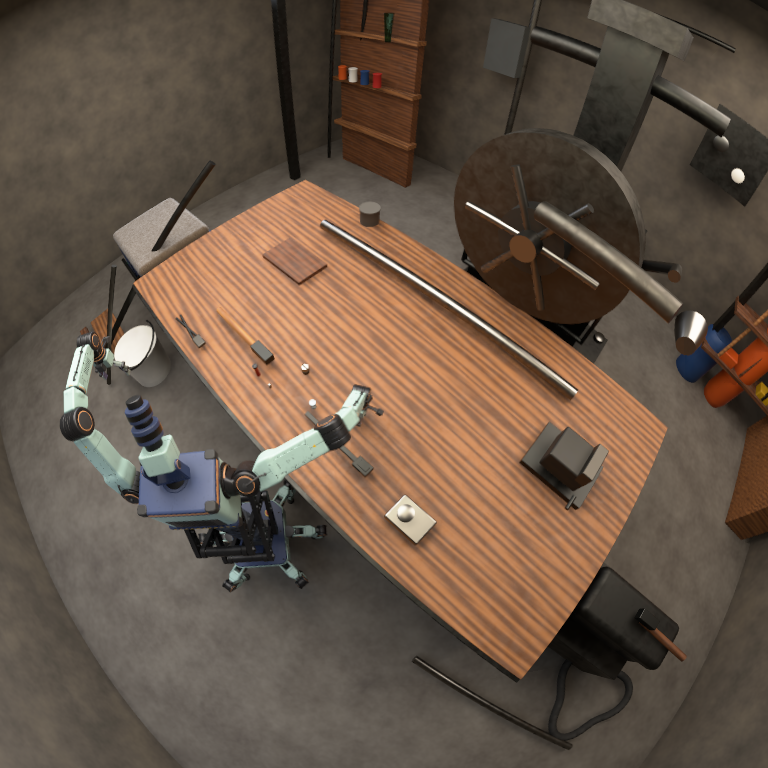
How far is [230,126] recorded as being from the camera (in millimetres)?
3463

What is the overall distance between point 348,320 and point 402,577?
1.299 metres

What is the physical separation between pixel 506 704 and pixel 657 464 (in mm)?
2137

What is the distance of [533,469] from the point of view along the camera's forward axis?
1598 mm

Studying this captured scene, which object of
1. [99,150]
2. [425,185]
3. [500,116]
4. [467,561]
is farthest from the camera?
[425,185]

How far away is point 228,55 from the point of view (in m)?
2.753

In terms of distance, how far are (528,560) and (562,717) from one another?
1512 mm

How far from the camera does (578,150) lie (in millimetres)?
1234

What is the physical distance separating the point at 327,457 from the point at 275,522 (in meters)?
0.603

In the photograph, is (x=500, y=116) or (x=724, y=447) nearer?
(x=724, y=447)

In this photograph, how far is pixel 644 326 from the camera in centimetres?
323.9

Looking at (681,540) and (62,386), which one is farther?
(62,386)

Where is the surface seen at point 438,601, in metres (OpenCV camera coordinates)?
(0.217, 0.866, 1.348)

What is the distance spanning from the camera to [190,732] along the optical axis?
1479 mm

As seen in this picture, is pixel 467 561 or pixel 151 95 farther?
pixel 151 95

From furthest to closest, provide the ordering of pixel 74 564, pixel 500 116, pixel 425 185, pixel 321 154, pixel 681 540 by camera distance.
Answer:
pixel 321 154 > pixel 425 185 > pixel 500 116 > pixel 681 540 > pixel 74 564

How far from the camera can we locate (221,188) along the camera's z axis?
3.996 meters

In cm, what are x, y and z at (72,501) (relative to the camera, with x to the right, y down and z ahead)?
(-239.6, 90.4, 216.7)

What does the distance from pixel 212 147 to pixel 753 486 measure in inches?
252.24

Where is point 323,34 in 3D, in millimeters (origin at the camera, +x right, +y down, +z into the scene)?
(-740, -4274, 3267)

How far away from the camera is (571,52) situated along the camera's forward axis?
1.261m

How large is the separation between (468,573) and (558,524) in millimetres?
469

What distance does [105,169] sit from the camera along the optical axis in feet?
8.820
